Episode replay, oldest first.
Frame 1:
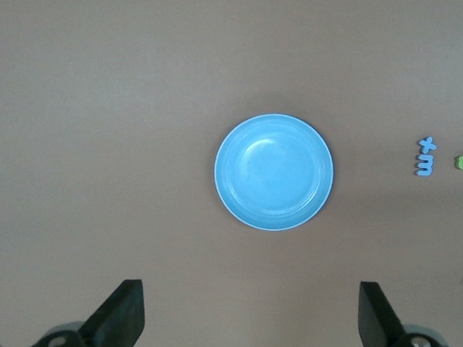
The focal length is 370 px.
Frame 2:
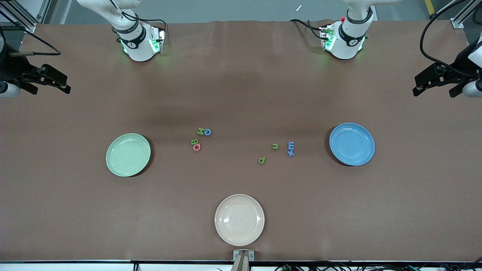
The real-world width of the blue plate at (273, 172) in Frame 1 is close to 20 cm.
